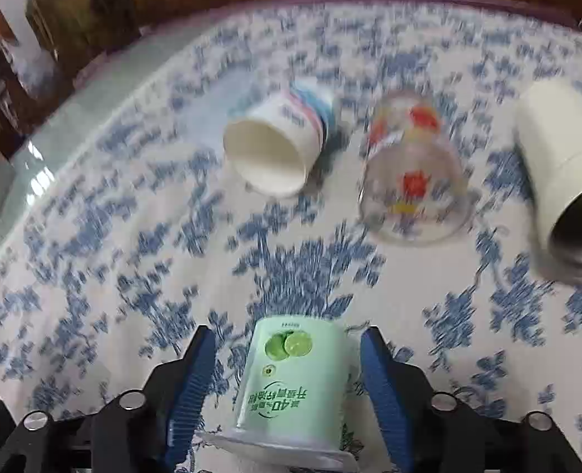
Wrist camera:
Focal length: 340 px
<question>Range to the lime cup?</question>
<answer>12.4 cm.</answer>
